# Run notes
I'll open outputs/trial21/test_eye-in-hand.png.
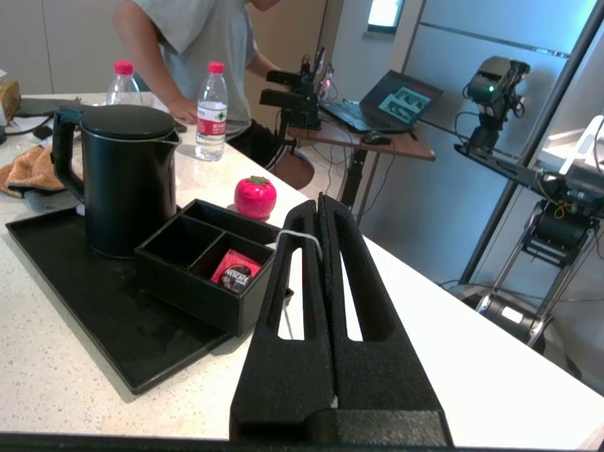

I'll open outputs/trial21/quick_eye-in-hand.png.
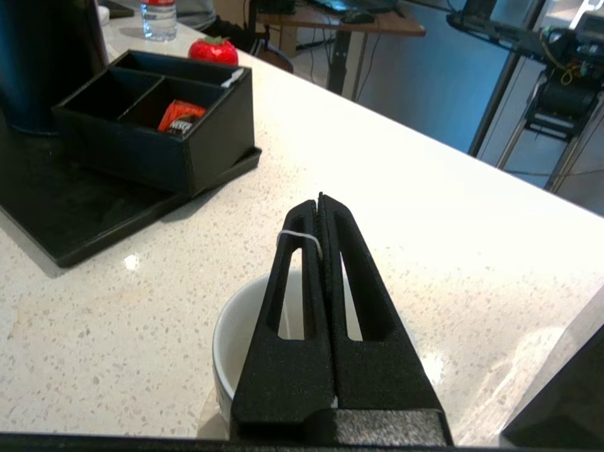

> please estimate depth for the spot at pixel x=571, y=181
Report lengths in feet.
4.5 feet
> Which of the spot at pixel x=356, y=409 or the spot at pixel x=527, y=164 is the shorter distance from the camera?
The spot at pixel x=356, y=409
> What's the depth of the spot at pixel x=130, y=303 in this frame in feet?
1.0 feet
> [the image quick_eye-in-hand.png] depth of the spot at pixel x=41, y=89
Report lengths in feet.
1.4 feet
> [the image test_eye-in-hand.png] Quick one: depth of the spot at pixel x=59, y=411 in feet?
1.2 feet
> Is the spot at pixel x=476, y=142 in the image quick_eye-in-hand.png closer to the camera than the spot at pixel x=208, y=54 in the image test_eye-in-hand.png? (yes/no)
No
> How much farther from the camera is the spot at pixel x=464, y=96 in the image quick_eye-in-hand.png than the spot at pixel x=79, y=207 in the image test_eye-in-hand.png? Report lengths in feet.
2.9 feet
